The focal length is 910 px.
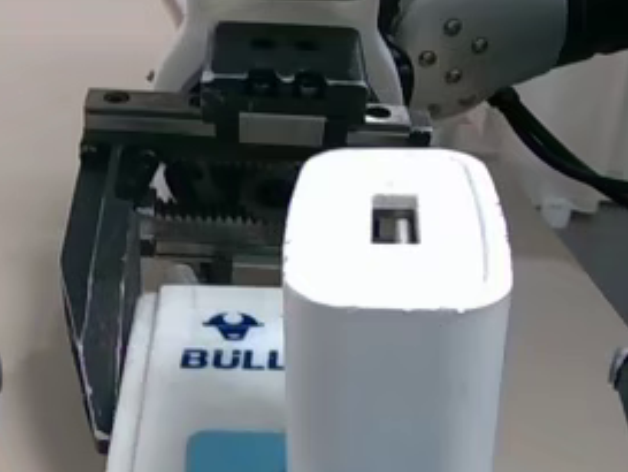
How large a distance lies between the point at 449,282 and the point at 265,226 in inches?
5.01

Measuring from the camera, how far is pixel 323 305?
0.302 ft

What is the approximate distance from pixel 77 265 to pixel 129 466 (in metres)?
0.056

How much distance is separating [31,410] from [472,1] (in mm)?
185

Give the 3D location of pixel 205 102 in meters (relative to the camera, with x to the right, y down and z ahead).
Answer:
(-0.023, -0.028, 0.196)

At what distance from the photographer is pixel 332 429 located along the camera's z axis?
0.321ft

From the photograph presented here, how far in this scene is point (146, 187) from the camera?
20.2 centimetres

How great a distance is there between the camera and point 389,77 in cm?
23.1

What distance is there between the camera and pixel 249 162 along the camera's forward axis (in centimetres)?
20.8

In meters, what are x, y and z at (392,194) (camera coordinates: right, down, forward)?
(0.009, -0.005, 0.110)

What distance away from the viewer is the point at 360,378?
0.095 m

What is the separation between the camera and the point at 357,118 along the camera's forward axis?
0.658 feet

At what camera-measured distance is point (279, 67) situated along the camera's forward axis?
0.197 metres

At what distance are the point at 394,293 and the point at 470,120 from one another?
25.1cm

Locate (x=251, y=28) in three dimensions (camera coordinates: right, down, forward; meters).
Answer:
(-0.014, -0.046, 0.208)

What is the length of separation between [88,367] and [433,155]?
0.077 metres

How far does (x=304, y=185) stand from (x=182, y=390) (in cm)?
4.9

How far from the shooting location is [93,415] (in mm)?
157
